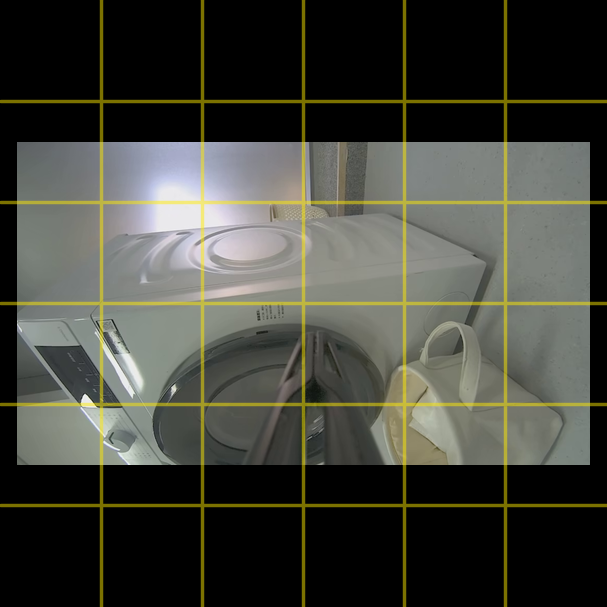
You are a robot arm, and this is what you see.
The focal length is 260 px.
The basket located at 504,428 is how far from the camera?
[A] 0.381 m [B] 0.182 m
A
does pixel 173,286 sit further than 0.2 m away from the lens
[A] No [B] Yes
B
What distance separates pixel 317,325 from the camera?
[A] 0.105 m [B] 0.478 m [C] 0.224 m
B
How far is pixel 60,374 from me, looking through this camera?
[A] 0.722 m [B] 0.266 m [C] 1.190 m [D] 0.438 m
D
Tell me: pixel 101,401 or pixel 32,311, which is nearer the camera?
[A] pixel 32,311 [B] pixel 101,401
A
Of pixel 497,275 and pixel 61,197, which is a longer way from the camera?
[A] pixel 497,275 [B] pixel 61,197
B
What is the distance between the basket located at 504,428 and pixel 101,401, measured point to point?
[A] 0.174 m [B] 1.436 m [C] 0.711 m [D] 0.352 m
C
